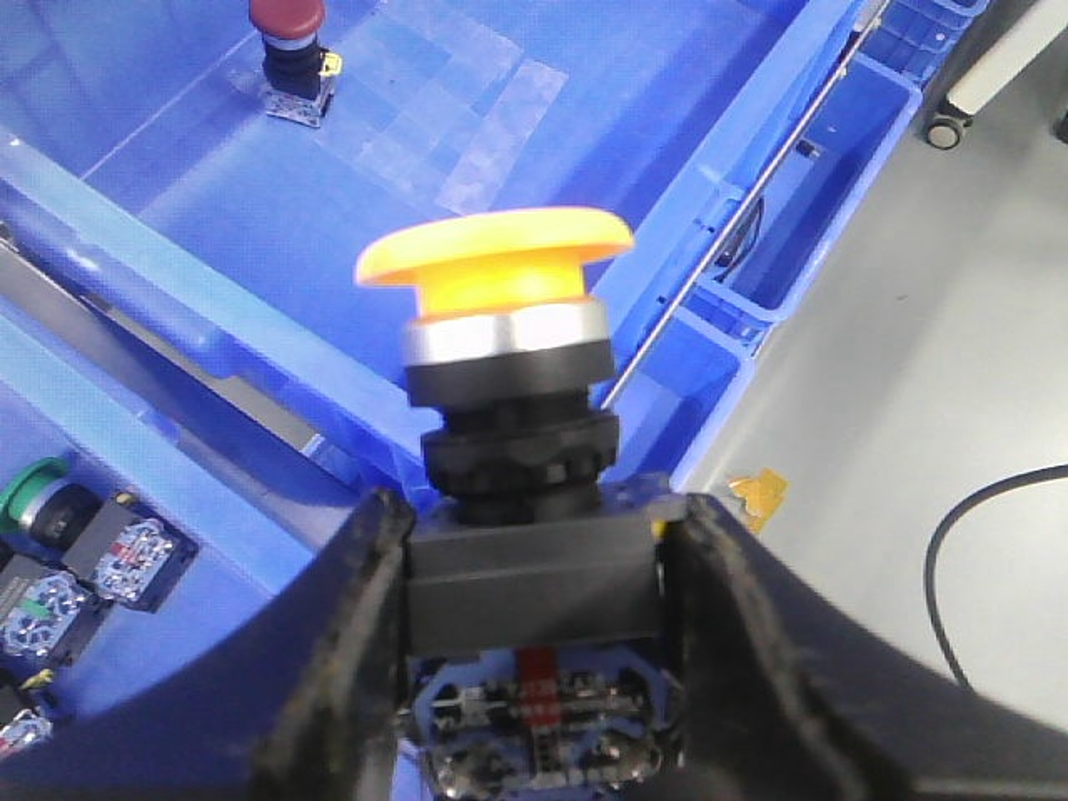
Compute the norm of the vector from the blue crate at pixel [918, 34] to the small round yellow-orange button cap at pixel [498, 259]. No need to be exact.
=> 128 centimeters
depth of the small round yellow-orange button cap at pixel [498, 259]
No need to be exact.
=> 11 centimeters
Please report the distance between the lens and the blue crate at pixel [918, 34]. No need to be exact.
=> 117 centimeters
